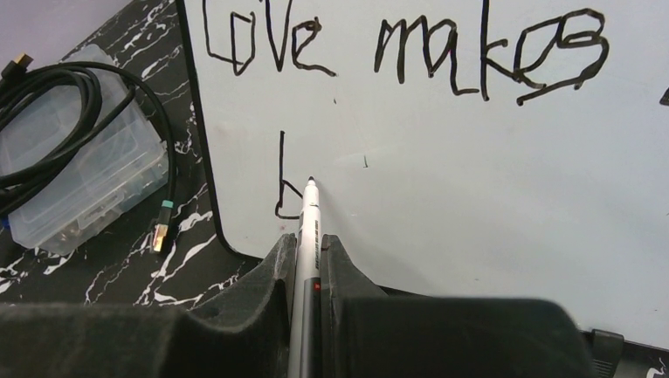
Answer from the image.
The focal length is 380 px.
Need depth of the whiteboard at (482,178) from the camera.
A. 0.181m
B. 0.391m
A.
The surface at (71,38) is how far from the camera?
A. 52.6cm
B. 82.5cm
A.
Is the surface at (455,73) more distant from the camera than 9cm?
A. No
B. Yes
B.
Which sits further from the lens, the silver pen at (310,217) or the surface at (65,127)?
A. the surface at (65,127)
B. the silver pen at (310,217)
A.
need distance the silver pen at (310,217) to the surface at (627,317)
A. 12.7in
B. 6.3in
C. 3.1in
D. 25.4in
B.
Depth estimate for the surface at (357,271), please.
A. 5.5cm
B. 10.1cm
B.
